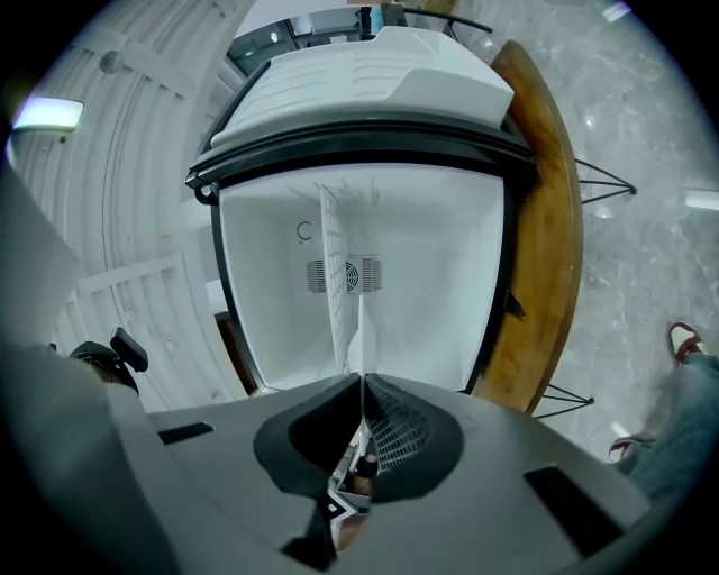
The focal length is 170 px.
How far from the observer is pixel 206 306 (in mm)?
1770

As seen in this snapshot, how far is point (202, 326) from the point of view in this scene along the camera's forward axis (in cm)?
169.8

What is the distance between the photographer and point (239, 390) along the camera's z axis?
7.211ft

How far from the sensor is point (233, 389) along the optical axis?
6.757 feet

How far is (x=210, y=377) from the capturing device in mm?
1789
